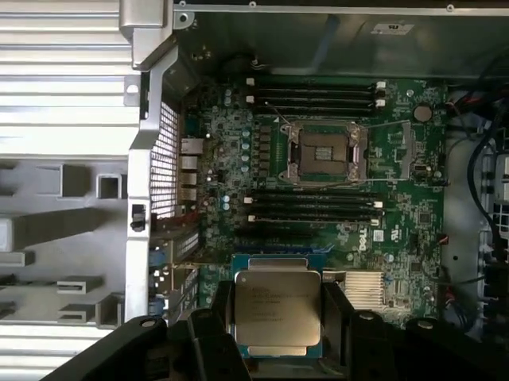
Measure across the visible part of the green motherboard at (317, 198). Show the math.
Physical span ≈ 28.9 cm
Edges: (197, 195), (442, 202)
Span in pixels = √((442 − 197)² + (202 − 195)²) = 245 px
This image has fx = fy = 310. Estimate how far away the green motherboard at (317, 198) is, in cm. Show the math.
Distance from the camera = focal length × physical span ÷ span in pixels = 310 × 28.9 ÷ 245 = 36.6 cm
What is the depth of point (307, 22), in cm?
23.9
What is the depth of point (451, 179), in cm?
37.8
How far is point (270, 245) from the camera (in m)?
0.374
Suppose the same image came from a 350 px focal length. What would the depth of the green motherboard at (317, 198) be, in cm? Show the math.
Distance from the camera = focal length × physical span ÷ span in pixels = 350 × 28.9 ÷ 245 = 41.3 cm
